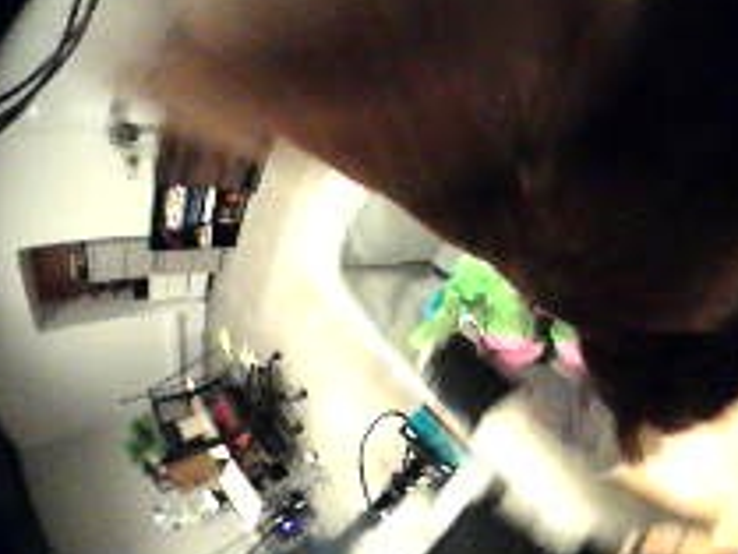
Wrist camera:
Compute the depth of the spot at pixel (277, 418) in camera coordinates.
227 cm
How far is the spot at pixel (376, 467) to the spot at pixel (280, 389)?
105 cm
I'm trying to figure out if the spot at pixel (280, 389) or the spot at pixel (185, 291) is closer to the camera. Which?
the spot at pixel (280, 389)
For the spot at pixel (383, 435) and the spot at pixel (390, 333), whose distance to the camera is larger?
the spot at pixel (383, 435)
